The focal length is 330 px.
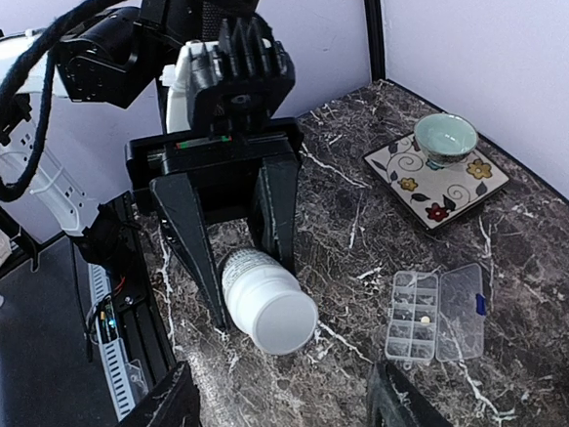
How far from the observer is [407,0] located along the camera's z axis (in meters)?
0.61

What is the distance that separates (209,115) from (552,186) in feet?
2.23

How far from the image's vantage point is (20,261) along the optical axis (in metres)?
0.66

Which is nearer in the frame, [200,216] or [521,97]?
[200,216]

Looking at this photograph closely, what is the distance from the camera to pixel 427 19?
1.953ft

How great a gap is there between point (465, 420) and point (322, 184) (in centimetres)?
45.7

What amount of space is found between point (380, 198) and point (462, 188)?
0.494 feet

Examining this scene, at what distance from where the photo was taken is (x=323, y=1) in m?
0.66

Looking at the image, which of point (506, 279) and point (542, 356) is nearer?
point (542, 356)

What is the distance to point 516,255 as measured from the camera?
0.44 m

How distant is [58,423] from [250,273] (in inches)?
21.92

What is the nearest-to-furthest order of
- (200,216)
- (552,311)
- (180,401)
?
(180,401) → (200,216) → (552,311)

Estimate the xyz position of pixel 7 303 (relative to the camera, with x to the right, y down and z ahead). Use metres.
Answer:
(-0.657, 0.216, 0.584)

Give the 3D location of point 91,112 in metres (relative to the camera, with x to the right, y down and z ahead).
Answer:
(-0.389, -0.201, 0.576)

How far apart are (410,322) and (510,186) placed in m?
0.33

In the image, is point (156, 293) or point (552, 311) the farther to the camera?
point (156, 293)

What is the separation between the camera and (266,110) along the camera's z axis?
12.9 centimetres

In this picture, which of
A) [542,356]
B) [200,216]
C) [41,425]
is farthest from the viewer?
[41,425]

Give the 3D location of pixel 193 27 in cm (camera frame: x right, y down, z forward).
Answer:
(-5.4, -11.1, 17.5)

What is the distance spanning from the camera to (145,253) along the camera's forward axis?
0.59 meters

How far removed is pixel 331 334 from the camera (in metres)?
0.44

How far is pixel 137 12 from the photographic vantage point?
0.21 meters
